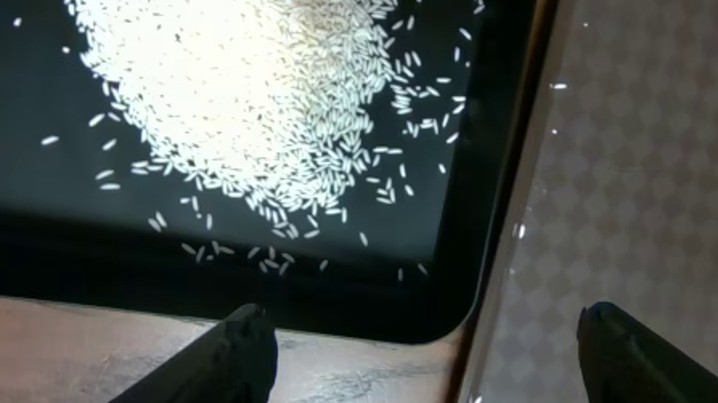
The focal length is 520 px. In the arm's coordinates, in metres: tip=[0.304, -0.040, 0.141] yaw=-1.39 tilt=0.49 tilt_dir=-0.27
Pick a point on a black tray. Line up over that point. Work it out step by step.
Black tray: pixel (21, 233)
Spot straight below the gripper: (347, 213)
Offset right in the image ~ -0.134 m
Offset up in the image ~ -0.005 m
Image right, in the arm's axes = (cos(yaw), sin(yaw)) = (cos(-1.39), sin(-1.39)) = (0.180, -0.984)
Image up, in the arm's axes = (-sin(yaw), cos(yaw)) = (0.984, 0.180)
Move = offset right * image right + offset up * image up = -0.134 * (0.180, -0.984) + (-0.005) * (0.984, 0.180) = (-0.029, 0.131) m
New position = tip + move = (0.304, -0.040) + (-0.029, 0.131) = (0.275, 0.091) m
Length of the move = sqrt((-0.029)**2 + 0.131**2) = 0.134 m
Lined up to begin with (within 0.02 m)? 0.134 >= 0.02, so no
